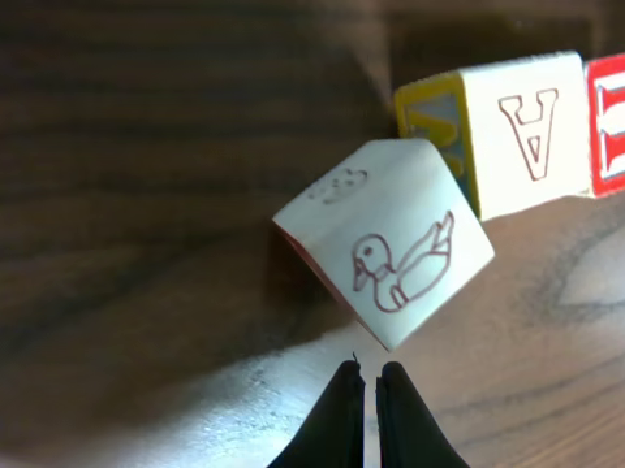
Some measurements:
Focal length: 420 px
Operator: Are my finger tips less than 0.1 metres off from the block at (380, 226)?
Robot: yes
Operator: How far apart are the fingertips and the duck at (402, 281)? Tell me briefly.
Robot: The straight-line distance between the gripper tips and the duck at (402, 281) is 3.1 centimetres.
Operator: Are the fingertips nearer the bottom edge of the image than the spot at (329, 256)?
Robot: Yes.
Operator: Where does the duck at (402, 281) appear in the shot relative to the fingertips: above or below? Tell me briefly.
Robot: The duck at (402, 281) appears above the fingertips in the shot.
